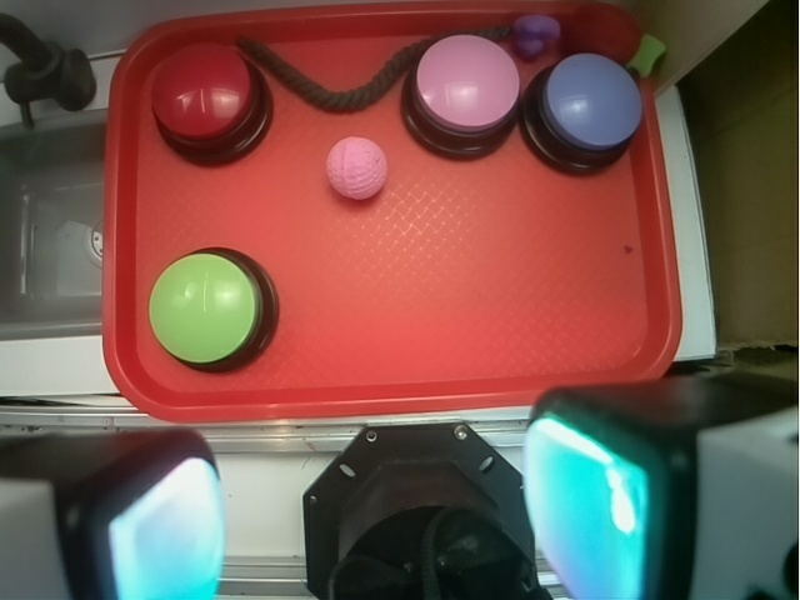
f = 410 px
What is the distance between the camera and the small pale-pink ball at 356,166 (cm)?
Approx. 27.2 cm.
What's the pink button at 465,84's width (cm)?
Approx. 7.0 cm.
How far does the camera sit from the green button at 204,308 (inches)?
Approx. 10.2 in.
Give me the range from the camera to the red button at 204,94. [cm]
Approx. 26.9 cm.
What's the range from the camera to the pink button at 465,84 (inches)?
Approx. 10.5 in.
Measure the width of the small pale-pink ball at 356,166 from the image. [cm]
Approx. 4.1 cm.
